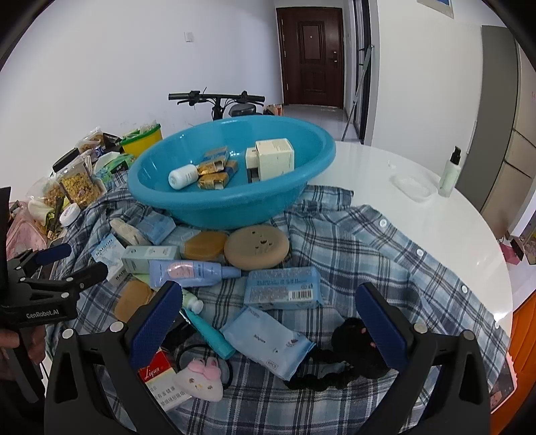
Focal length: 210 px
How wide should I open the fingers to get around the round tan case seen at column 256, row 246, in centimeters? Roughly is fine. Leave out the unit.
8
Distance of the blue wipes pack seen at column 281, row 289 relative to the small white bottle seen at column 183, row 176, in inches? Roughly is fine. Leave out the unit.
11
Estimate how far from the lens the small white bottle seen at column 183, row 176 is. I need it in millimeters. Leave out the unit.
363
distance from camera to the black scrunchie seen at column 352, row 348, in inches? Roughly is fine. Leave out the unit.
5
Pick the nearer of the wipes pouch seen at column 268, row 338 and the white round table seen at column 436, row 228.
wipes pouch
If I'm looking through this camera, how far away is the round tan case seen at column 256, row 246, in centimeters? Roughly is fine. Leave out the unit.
25
